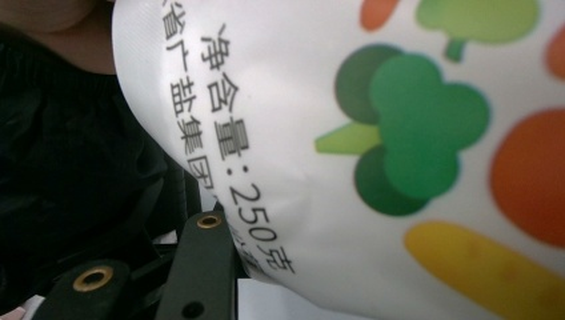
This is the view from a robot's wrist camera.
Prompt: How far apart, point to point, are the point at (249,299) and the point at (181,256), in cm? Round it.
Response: 13 cm.

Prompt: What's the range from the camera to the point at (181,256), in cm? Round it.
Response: 7 cm.

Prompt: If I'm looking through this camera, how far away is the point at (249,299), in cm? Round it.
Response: 19 cm.

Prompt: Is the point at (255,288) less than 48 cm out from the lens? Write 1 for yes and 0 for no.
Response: 1

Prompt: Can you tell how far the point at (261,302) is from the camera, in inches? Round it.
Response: 7 in.

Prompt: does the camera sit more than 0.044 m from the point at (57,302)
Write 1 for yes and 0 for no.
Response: 1

